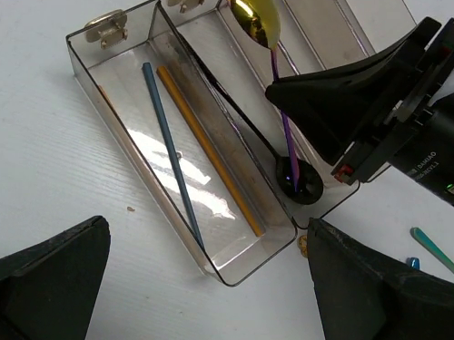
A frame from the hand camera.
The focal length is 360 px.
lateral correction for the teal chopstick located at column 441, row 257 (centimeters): 26.5 right
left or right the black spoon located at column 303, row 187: right
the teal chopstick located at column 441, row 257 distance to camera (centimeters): 41.4
